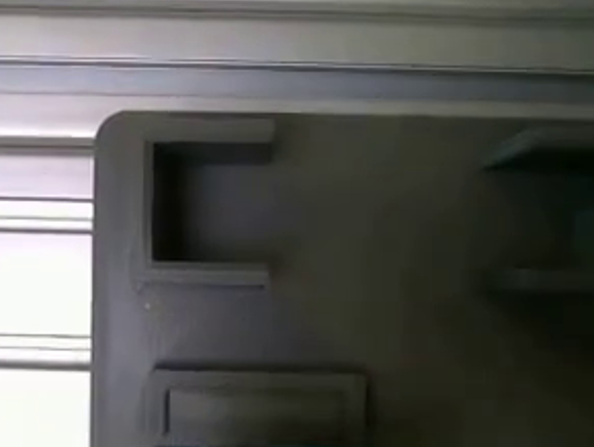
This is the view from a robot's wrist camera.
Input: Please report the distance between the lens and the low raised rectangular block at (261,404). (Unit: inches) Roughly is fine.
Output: Along the camera's viewing axis, the low raised rectangular block at (261,404) is 8 inches out.
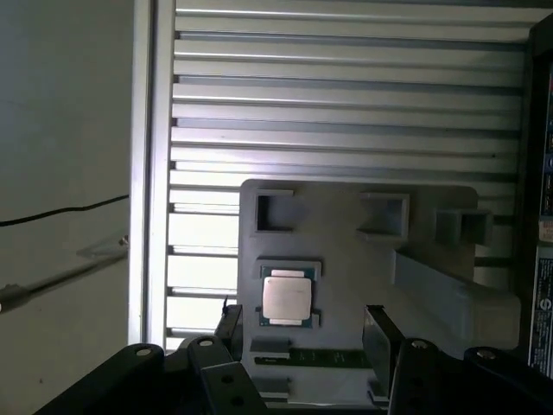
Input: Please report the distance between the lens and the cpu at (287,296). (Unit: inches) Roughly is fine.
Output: Along the camera's viewing axis, the cpu at (287,296) is 12 inches out.
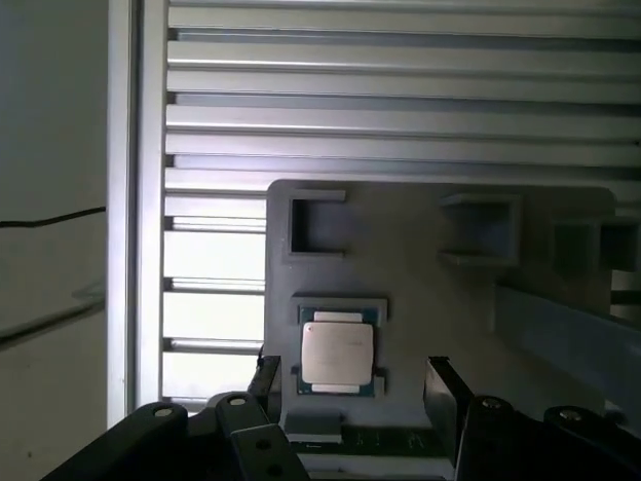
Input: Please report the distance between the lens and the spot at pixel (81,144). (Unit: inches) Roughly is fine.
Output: Along the camera's viewing axis, the spot at pixel (81,144) is 43 inches out.
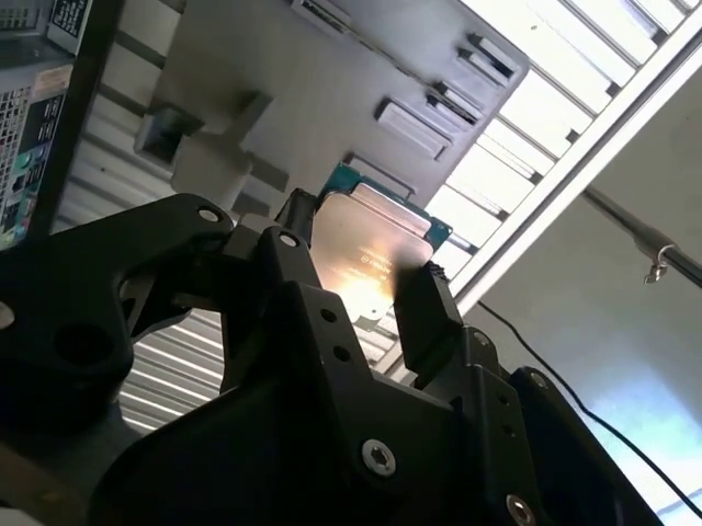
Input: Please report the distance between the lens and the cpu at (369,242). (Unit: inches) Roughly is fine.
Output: Along the camera's viewing axis, the cpu at (369,242) is 5 inches out.
